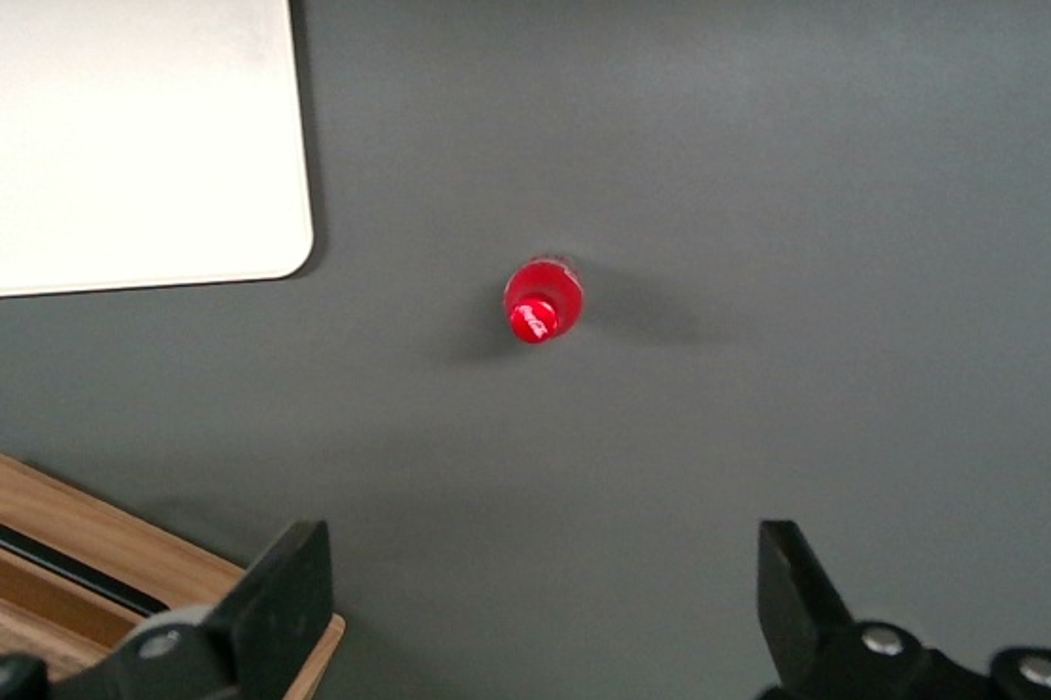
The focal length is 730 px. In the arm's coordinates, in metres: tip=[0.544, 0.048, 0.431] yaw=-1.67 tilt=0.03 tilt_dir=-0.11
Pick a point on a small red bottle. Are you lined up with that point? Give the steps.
Small red bottle: pixel (542, 300)
Spot straight below the gripper: (571, 307)
Gap right in the image ≈ -0.019 m
Gap up in the image ≈ 0.009 m
Image right, in the arm's axes = (cos(yaw), sin(yaw)) = (cos(-1.67), sin(-1.67)) = (-0.099, -0.995)
Image up, in the arm's axes = (-sin(yaw), cos(yaw)) = (0.995, -0.099)
Move = gap right × image right + gap up × image up = -0.019 × (-0.099, -0.995) + 0.009 × (0.995, -0.099) = (0.011, 0.018) m
Target = tip + move = (0.544, 0.048) + (0.011, 0.018) = (0.555, 0.066) m
Length of the move = √(0.011² + 0.018²) = 0.021 m
Lined up (within 0.02 m)? 0.021 ≥ 0.02, so no
